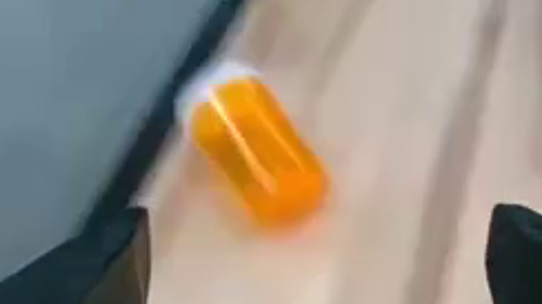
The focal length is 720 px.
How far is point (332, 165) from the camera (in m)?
0.34
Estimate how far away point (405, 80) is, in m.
0.38
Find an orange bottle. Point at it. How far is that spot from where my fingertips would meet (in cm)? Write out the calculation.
Where the fingertips would meet: pixel (322, 236), depth ≈ 10.9 cm
Orange bottle: pixel (236, 123), depth ≈ 31.0 cm
Ahead = object depth - fingertip depth = 31.0 - 10.9 = 20.1 cm
Right of the fingertips ≈ -1.7 cm
Down from the fingertips ≈ -1.5 cm
Total distance = sqrt(ahead^2 + right^2 + down^2) = sqrt(20.1^2 + (-1.7)^2 + (-1.5)^2) = 20.2 cm
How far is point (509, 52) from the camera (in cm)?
38.3
